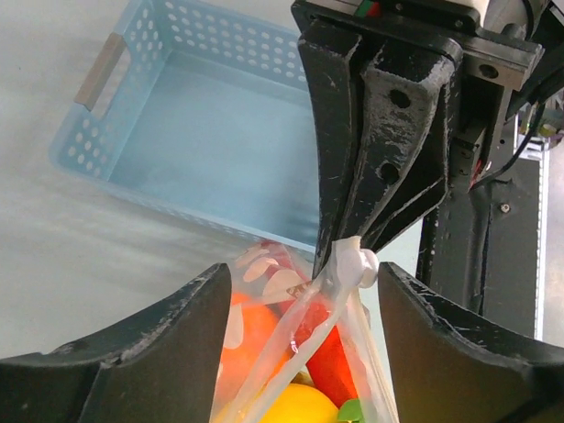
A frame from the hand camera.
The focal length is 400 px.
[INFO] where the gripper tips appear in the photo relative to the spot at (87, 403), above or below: above
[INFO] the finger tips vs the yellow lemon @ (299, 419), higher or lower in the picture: higher
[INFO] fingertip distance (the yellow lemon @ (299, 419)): 4.2in
